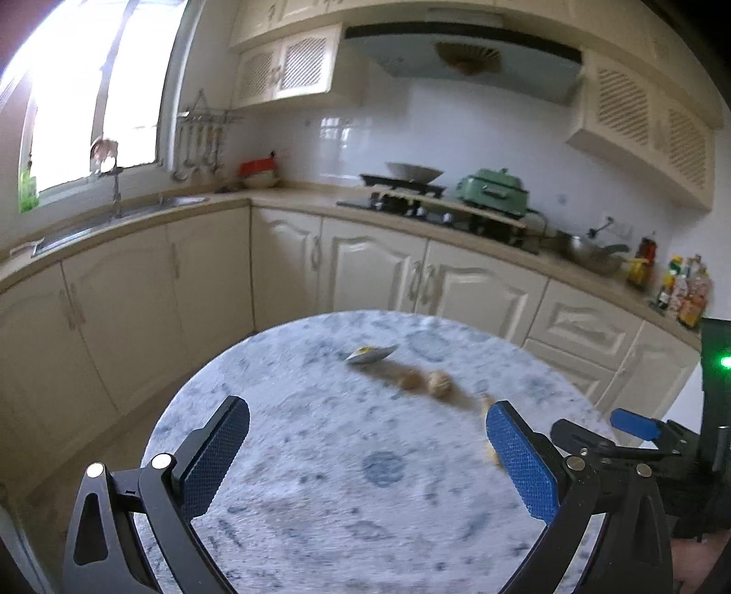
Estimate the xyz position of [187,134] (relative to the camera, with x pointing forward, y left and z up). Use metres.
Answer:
(1.221, 1.025, 1.049)

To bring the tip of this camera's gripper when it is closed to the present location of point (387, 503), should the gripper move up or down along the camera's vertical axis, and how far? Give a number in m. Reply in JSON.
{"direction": "down", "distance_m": 0.123}

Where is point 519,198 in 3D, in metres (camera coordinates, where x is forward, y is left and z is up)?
(0.874, -0.560, 0.414)

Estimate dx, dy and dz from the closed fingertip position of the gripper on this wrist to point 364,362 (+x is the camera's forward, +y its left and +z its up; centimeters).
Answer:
(23.4, -0.2, -2.7)

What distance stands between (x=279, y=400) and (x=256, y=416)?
0.03 m

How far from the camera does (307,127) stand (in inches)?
62.08

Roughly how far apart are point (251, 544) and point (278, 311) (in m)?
1.36

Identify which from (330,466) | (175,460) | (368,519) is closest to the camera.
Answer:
(175,460)

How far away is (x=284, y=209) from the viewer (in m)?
1.18

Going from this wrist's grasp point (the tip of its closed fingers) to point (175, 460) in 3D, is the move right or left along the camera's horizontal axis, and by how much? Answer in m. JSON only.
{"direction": "left", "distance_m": 0.057}

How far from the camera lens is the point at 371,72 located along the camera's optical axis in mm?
1259

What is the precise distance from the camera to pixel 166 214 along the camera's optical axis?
85.6 centimetres

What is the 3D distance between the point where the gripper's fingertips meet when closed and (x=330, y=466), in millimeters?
145

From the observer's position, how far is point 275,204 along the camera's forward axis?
1185mm

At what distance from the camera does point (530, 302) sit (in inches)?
34.17

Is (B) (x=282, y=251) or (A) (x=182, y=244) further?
(B) (x=282, y=251)

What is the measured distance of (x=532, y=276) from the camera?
2.730 feet

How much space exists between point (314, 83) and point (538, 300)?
1.46 m

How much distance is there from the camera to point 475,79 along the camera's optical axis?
1.00 meters

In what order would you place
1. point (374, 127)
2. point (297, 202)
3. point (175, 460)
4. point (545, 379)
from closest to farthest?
point (175, 460) < point (545, 379) < point (297, 202) < point (374, 127)

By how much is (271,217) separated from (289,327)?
99.5 cm

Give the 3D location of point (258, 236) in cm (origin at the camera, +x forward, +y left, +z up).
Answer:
(131.7, 50.6, 37.2)

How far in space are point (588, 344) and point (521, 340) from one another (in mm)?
269

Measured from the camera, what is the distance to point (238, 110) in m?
1.42

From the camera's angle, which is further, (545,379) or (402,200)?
(402,200)

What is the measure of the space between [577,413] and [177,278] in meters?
1.30
